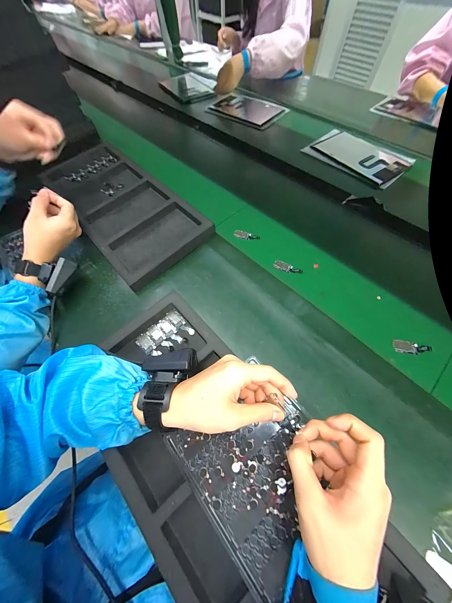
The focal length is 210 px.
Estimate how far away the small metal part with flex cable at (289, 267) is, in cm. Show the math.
Edges: (273, 262), (301, 273)
True size ~ 6.3 cm
Size in pixels = sqrt((301 - 273)**2 + (273 - 262)**2) = 30 px
Distance from the camera = focal length * true size / size in pixels = 210 * 6.3 / 30 = 44.1 cm
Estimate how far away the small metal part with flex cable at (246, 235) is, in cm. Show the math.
Edges: (233, 232), (258, 239)
True size ~ 6.1 cm
Size in pixels = sqrt((258 - 233)**2 + (239 - 232)**2) = 26 px
Distance from the camera = focal length * true size / size in pixels = 210 * 6.1 / 26 = 49.3 cm
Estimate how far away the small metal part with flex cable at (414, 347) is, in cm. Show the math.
Edges: (392, 343), (431, 350)
True size ~ 6.9 cm
Size in pixels = sqrt((431 - 392)**2 + (350 - 343)**2) = 40 px
Distance from the camera = focal length * true size / size in pixels = 210 * 6.9 / 40 = 36.2 cm
